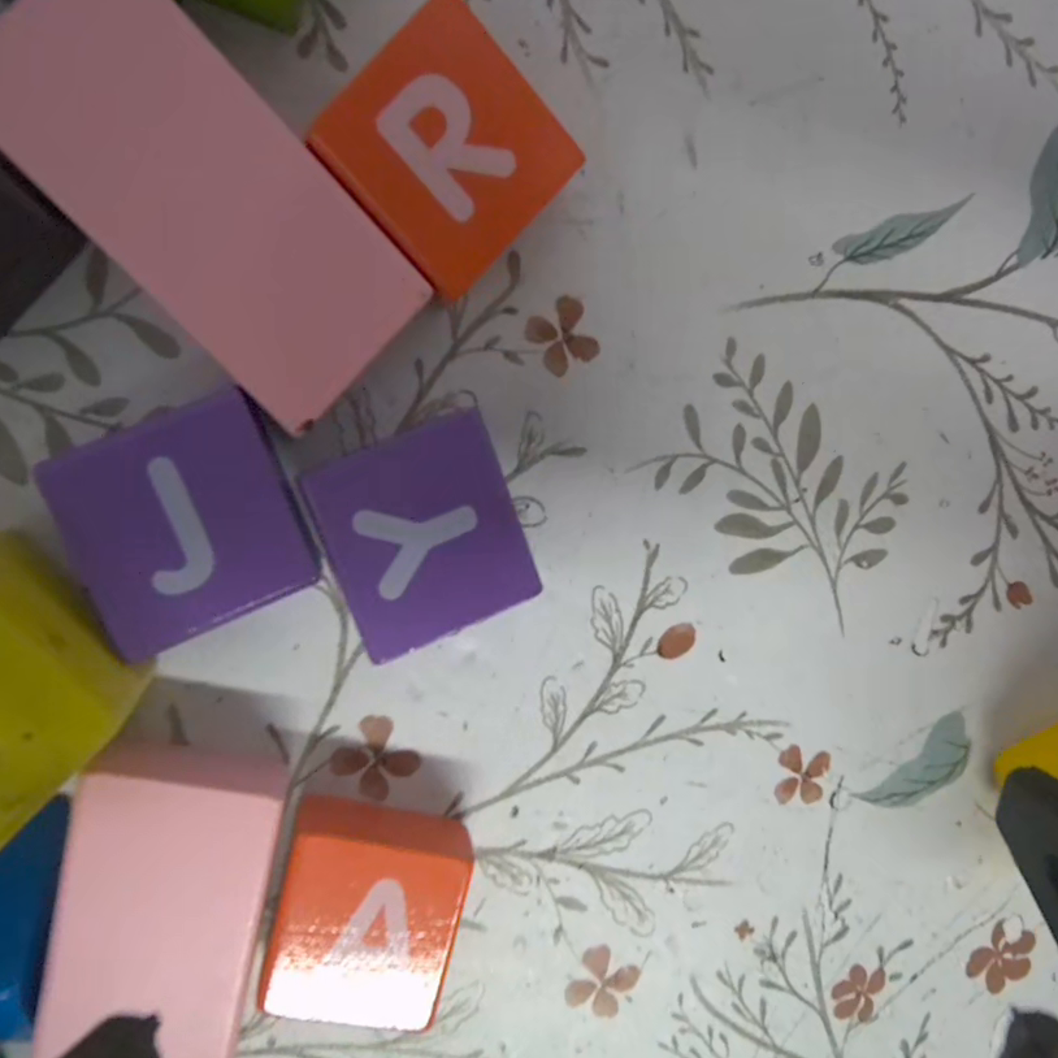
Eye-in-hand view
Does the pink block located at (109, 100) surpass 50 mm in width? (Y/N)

N

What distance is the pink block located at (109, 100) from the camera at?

That's 117 mm.

